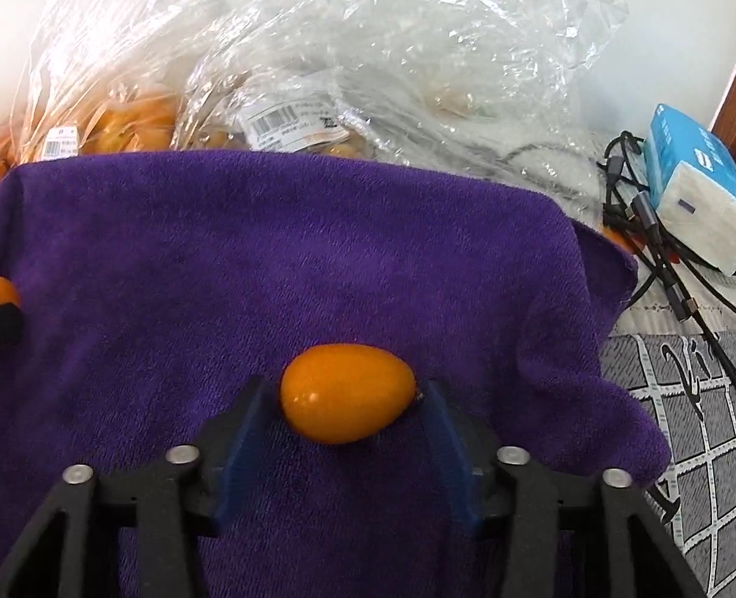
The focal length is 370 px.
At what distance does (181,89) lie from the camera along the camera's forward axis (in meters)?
0.198

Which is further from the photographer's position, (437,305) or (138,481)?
(437,305)

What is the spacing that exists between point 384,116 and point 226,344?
0.430 feet

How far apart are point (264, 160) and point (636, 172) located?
0.979ft

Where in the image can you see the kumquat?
(347, 393)

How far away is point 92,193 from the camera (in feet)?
0.509

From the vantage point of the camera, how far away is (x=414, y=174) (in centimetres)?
14.5

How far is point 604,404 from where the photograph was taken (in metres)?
0.091

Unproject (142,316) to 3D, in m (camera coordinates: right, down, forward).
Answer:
(-0.098, 0.008, 0.138)

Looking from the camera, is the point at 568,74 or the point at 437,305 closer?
the point at 437,305

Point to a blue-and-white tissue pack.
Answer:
(699, 183)

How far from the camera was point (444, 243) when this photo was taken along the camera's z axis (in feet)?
0.498

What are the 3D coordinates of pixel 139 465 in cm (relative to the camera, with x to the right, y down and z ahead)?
(-8.2, 6.2, 10.5)

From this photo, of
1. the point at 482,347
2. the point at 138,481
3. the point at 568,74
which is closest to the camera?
the point at 138,481

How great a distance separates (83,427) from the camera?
10.9cm

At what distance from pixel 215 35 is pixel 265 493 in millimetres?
263

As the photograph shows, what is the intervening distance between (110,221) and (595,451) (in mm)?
236

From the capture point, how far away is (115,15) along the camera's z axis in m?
0.155

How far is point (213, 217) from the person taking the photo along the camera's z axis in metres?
0.163
